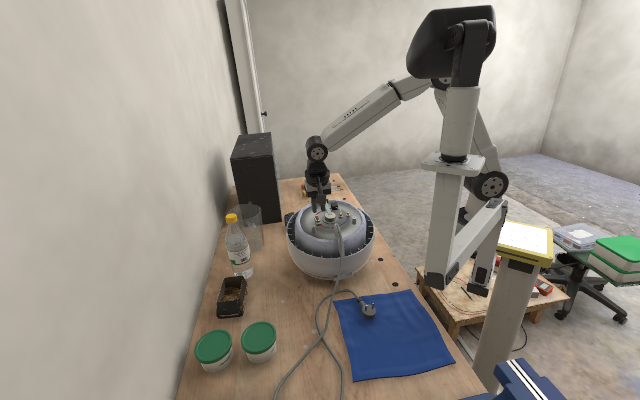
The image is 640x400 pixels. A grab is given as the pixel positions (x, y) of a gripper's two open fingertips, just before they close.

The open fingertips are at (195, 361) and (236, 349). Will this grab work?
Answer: Yes

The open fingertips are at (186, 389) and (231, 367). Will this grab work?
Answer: No

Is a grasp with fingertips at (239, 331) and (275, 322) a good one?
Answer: No

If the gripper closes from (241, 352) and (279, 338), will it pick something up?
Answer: Yes

